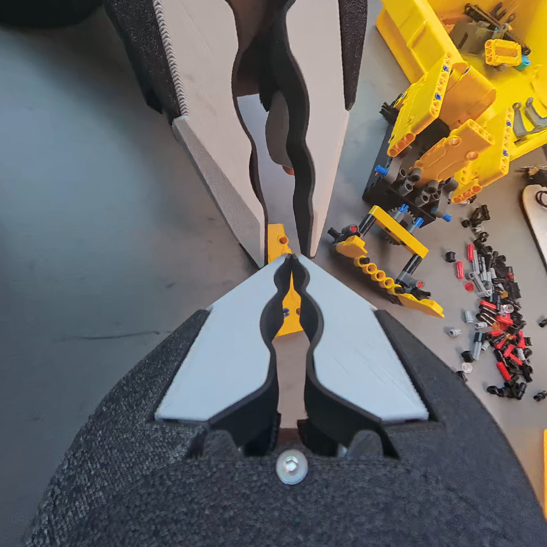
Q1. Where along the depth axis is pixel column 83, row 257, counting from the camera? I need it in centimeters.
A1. 15.9cm

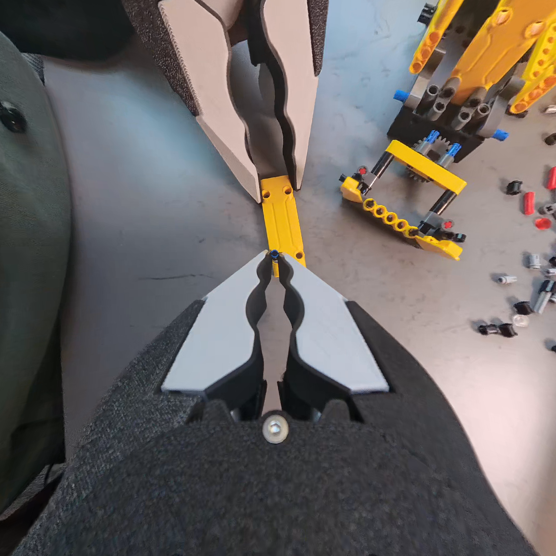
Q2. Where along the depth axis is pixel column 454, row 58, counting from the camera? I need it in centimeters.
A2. 15.5cm

